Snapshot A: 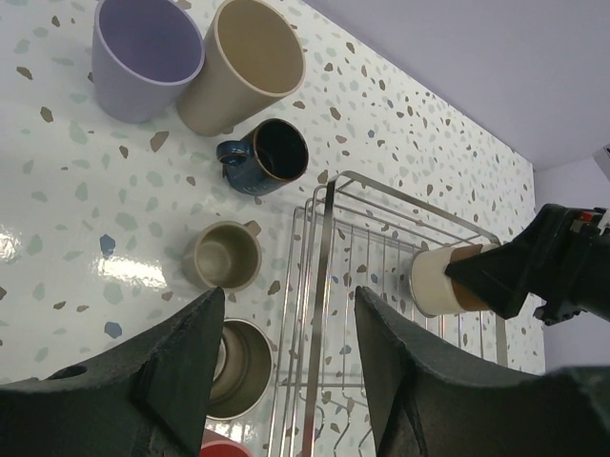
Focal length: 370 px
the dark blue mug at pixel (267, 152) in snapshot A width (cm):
6.0
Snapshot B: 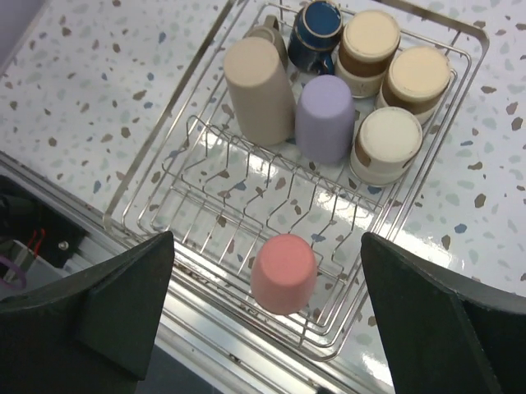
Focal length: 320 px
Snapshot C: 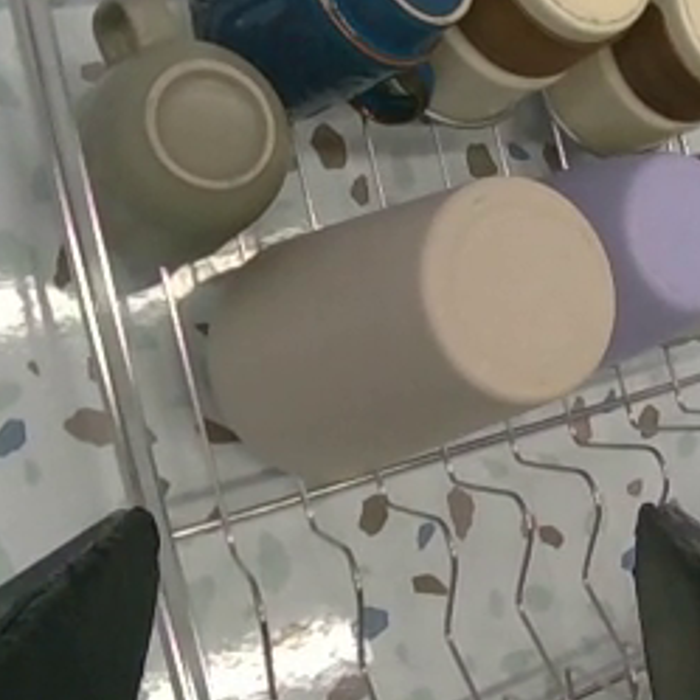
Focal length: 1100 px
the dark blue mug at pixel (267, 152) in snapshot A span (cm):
9.3
